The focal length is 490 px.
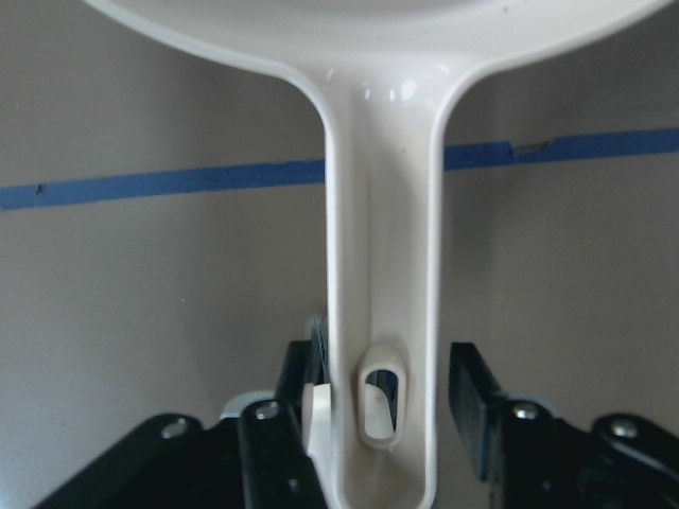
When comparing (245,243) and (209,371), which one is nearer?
(245,243)

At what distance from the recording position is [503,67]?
15.7cm

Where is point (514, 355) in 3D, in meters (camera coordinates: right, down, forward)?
(0.078, 0.047, 0.224)

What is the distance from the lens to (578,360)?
0.738 feet

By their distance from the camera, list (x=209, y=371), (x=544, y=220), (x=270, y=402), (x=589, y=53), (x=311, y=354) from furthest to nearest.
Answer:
(x=209, y=371) > (x=544, y=220) > (x=589, y=53) > (x=311, y=354) > (x=270, y=402)

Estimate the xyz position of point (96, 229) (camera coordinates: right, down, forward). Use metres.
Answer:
(-0.103, -0.010, 0.204)

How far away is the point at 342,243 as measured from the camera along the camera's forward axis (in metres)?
0.15

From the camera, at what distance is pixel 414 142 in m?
0.15

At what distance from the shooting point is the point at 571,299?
21.4 cm

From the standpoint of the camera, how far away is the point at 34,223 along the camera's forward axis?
20.3 centimetres

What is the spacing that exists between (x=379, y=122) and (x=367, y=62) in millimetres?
18

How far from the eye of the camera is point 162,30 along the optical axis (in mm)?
160

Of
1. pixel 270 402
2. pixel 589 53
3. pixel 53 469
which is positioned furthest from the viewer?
pixel 53 469

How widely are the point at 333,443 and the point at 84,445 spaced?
0.531 ft

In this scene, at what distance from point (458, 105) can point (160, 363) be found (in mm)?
173

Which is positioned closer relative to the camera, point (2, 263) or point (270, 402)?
point (270, 402)

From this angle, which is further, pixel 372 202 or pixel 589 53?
pixel 589 53

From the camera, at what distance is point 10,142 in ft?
0.62

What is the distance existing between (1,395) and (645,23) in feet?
1.04

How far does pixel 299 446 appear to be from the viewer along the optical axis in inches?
3.67

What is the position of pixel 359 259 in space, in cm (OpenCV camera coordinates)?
(0.5, 0.2, 15.3)

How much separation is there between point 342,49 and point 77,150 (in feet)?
0.37

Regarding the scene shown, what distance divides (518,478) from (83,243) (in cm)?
18.9
